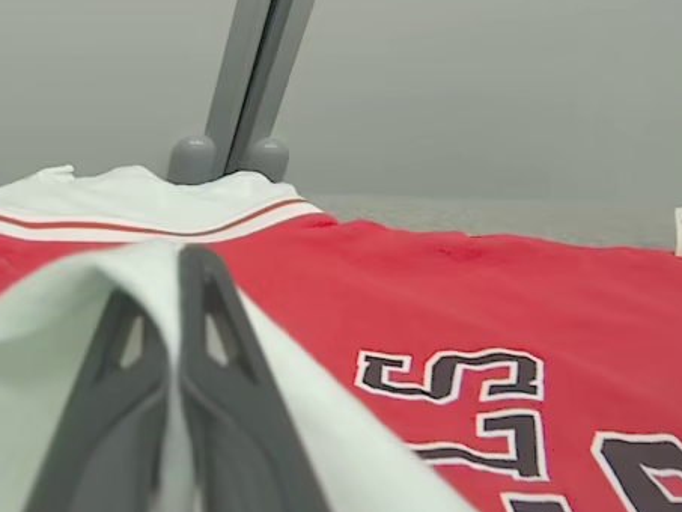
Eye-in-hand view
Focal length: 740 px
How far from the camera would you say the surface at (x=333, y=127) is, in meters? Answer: approximately 0.679 meters
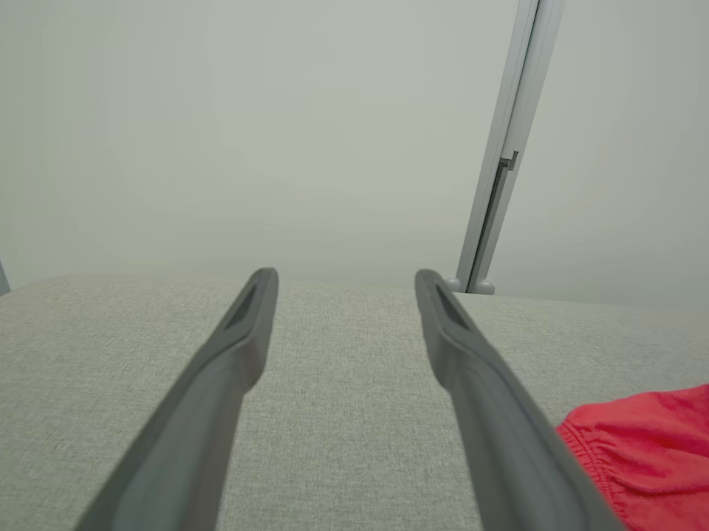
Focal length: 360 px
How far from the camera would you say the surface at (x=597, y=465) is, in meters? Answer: approximately 0.214 meters
